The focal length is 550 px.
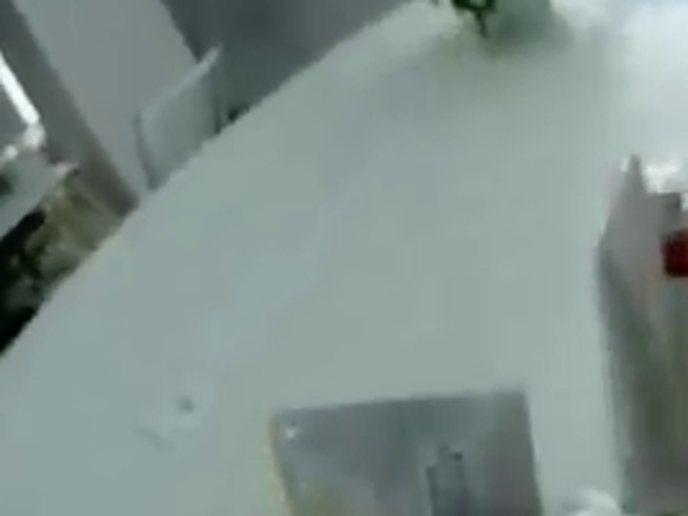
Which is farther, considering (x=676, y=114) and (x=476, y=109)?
(x=476, y=109)

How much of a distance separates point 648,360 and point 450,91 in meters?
0.691

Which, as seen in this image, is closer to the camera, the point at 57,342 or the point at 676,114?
the point at 676,114

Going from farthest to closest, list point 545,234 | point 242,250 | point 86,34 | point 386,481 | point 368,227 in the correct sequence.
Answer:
point 86,34 > point 242,250 > point 368,227 > point 545,234 > point 386,481

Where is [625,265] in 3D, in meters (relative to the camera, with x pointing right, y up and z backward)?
(0.085, -0.001, -0.152)

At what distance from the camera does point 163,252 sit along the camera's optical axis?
80.2 centimetres

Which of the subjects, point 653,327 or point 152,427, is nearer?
point 653,327

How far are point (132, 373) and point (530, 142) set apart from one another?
20.37 inches

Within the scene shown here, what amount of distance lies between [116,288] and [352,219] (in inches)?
16.05

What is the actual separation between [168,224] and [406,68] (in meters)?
0.513

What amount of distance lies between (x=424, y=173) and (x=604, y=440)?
403 millimetres

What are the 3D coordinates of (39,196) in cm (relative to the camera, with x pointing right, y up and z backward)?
(-134.7, 29.8, -213.5)

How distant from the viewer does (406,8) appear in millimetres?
1460

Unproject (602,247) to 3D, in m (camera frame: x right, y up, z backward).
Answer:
(0.074, 0.004, -0.145)

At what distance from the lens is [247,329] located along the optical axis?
53.7 cm

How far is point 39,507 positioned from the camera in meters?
0.478

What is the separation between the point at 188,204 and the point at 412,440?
0.851 m

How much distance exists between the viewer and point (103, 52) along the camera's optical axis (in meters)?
2.476

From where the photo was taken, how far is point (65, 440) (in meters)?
0.548

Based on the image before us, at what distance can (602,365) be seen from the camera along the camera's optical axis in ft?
1.059

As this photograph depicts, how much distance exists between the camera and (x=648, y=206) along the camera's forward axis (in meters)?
0.177

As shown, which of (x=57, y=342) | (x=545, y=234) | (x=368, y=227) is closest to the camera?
(x=545, y=234)

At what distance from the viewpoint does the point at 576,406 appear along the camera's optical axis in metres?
0.309
